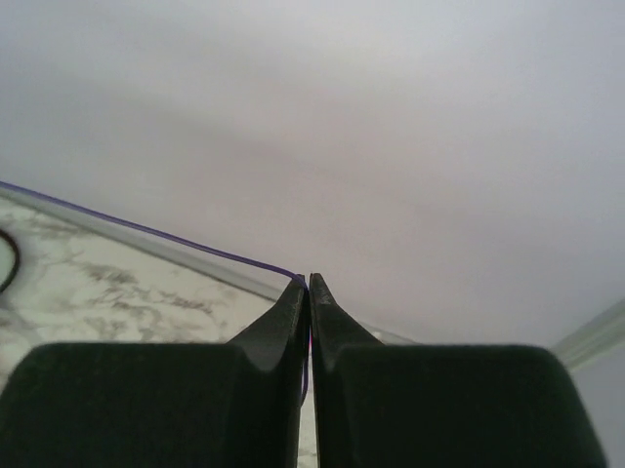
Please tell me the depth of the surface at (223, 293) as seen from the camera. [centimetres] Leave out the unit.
70.5

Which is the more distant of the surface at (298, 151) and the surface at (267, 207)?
surface at (267, 207)

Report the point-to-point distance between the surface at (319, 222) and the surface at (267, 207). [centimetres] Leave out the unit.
9.1

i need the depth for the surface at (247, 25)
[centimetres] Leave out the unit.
45.1

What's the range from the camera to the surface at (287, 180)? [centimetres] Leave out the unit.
58.7

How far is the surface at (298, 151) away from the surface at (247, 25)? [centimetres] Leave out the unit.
17.1

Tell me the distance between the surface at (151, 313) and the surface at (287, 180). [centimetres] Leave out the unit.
32.4

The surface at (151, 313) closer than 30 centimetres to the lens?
no

